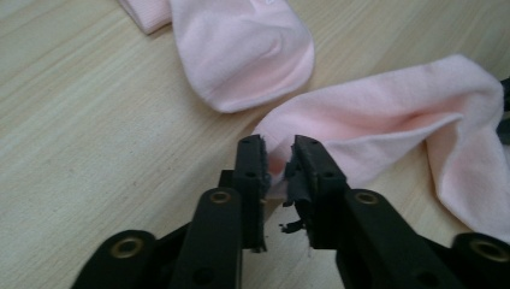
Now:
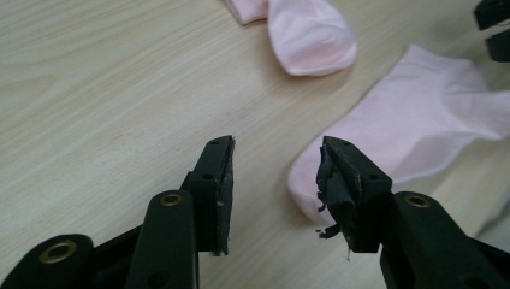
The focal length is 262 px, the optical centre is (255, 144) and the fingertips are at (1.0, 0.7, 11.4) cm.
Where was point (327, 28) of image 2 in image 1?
[268, 32]
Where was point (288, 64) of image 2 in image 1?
[213, 99]
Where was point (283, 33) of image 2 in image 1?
[201, 50]
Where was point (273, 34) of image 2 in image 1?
[185, 54]
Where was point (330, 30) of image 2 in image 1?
[272, 36]
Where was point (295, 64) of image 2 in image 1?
[224, 96]
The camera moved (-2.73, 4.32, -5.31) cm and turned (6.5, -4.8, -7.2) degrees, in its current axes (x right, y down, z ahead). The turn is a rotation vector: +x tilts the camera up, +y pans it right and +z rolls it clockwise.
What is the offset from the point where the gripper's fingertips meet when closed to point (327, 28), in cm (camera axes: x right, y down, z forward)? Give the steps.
Same point in image 1: (268, 32)
Lens distortion: small
Corrected for the turn = (268, 32) rotated by (-6.5, 4.8, 7.2) degrees = (301, 68)
Parallax in y = 68 - 28 = 40 px
Pixels from centre = 68 - 144 = -76 px
Depth = (focal length × move down - pixels from centre × move ahead) / parallax = (262 × 4.32 - (-76) × (-5.31)) / 40 = (1131.84 - 403.56) / 40 = 728.28 / 40 = 18.2 cm
Right of the camera ≈ 5.1 cm
Down from the camera ≈ -8.1 cm
From the fingertips = (right, down, depth) - fingertips = (5.1, -8.1, 18.2) - (1.0, 0.7, 11.4) = (4.1, -8.8, 6.8) cm
Between the fingers? no
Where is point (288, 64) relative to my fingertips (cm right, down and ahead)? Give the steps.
Same point in image 1: (213, 99)
Lens distortion: small
Corrected for the turn = (213, 99) rotated by (-6.5, 4.8, 7.2) degrees = (240, 126)
Parallax in y = 126 - 64 = 62 px
Pixels from centre = 126 - 144 = -18 px
Depth = (focal length × move down - pixels from centre × move ahead) / parallax = (262 × 4.32 - (-18) × (-5.31)) / 62 = (1131.84 - 95.58) / 62 = 1036.26 / 62 = 16.7 cm
Right of the camera = (x - centre x) × depth / focal length = (288 - 255) × 16.7 / 262 = 2.1 cm
Down from the camera = (y - centre y) × depth / focal length = (64 - 144) × 16.7 / 262 = -5.1 cm
From the fingertips = (right, down, depth) - fingertips = (2.1, -5.1, 16.7) - (1.0, 0.7, 11.4) = (1.1, -5.8, 5.3) cm
Between the fingers? no
